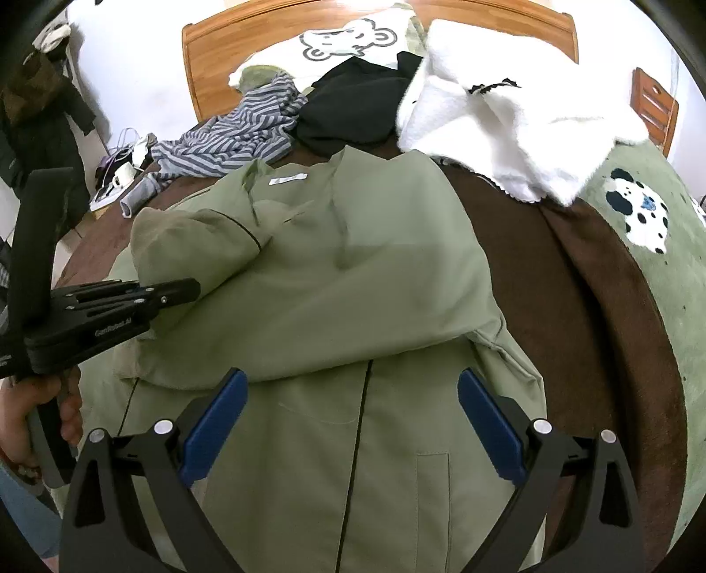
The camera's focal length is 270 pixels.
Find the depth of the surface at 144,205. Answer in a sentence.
I'd say 43.5 cm.
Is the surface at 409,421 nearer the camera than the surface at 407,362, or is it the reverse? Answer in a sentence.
Pretty sure it's the surface at 409,421.
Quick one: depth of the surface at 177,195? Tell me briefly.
Roughly 43.1 cm from the viewpoint.
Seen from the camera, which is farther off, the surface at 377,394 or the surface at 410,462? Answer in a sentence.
The surface at 377,394 is more distant.
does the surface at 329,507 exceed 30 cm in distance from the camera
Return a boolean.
False
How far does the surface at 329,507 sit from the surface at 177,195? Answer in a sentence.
My estimate is 55.6 cm.
